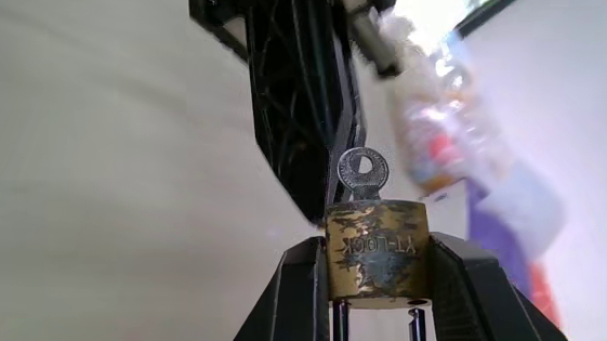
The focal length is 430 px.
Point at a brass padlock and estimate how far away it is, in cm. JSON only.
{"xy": [377, 237], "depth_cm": 9.5}
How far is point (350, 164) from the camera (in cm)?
10.6
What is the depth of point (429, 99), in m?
0.54
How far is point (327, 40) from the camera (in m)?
0.12
